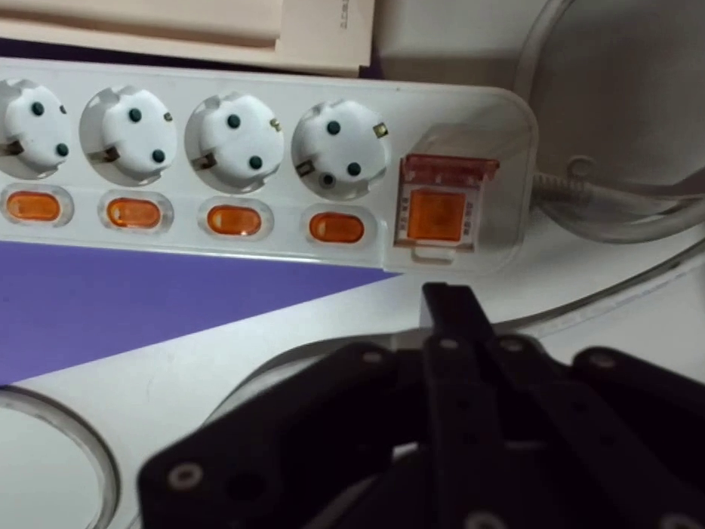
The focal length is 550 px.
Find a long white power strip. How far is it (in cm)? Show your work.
Position in the image: (80, 154)
Edge pixels: (190, 252), (202, 71)
Apparent span = √((202 - 190)² + (252 - 71)²) = 181 px
Physical span ≈ 7.3 cm
Distance from the camera = focal length × physical span / apparent span = 550 × 7.3 / 181 = 22.2 cm
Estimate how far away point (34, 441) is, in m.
0.299
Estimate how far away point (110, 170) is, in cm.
23.1
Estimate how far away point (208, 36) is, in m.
0.241
